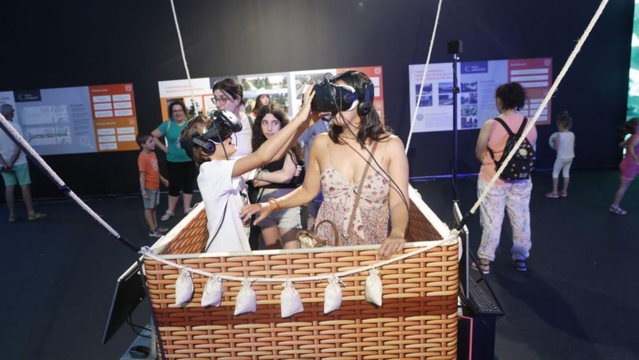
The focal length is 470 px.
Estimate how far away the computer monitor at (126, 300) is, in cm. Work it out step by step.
Opposite edges: (143, 258), (103, 344)
True size ≈ 31.0 cm
Apparent size = √((143 - 103)² + (344 - 258)²) = 95 px
Depth = focal length × true size / apparent size = 470 × 31.0 / 95 = 153.4 cm
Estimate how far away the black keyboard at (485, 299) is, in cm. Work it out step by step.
Opposite edges: (470, 278), (492, 315)
True size ≈ 17.6 cm
Apparent size = √((492 - 470)² + (315 - 278)²) = 43 px
Depth = focal length × true size / apparent size = 470 × 17.6 / 43 = 192.4 cm
